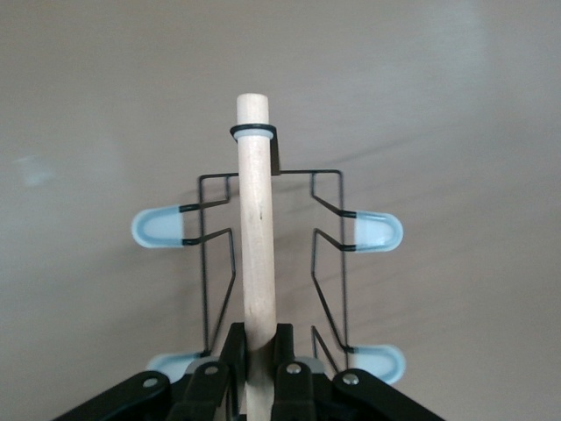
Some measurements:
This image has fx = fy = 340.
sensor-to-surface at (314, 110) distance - 14.9 inches
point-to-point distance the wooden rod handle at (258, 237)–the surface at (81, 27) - 14.1 inches
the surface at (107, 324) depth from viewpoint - 15.2 inches
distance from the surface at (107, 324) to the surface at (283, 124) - 11.9 inches
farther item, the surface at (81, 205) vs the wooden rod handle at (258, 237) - the surface at (81, 205)
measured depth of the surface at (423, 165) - 15.6 inches
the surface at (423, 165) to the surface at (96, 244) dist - 15.1 inches
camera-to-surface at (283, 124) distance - 14.9 inches
